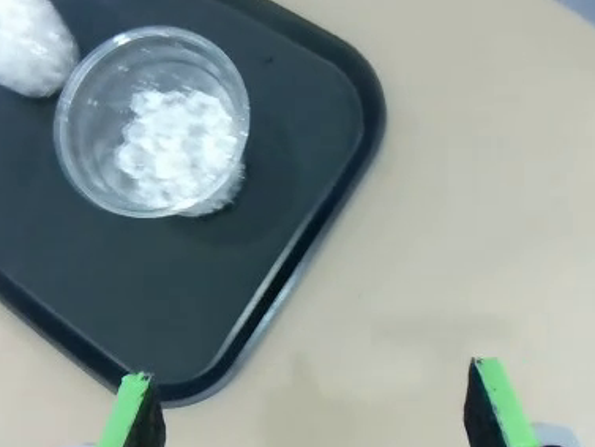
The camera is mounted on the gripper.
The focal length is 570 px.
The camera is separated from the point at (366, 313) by 0.345 m.
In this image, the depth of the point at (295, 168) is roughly 0.356 m.
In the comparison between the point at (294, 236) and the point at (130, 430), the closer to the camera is the point at (130, 430).
